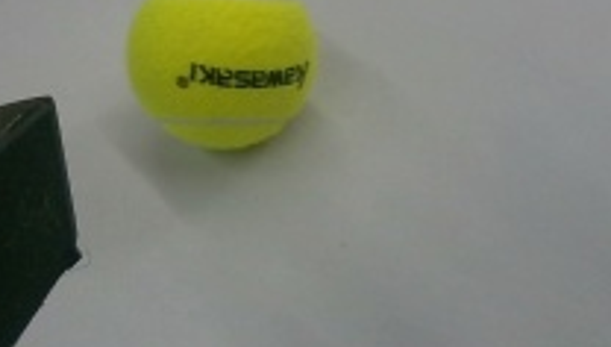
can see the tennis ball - YES
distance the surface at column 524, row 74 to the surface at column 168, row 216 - 15.1 cm
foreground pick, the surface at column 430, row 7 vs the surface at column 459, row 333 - the surface at column 459, row 333
